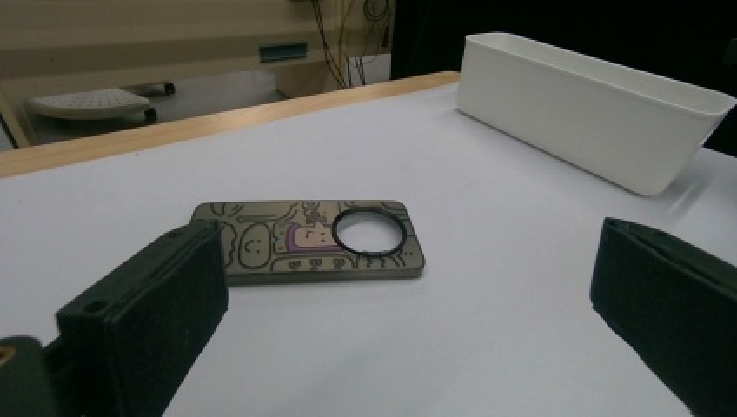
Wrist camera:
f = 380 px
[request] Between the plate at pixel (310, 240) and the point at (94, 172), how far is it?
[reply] That's roughly 21.2 cm.
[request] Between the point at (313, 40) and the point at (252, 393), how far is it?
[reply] That's roughly 158.7 cm.
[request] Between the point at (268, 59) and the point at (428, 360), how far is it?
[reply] That's roughly 149.3 cm.
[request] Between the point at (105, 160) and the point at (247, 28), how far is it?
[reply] That's roughly 121.4 cm.
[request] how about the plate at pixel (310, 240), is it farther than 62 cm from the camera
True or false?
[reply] false
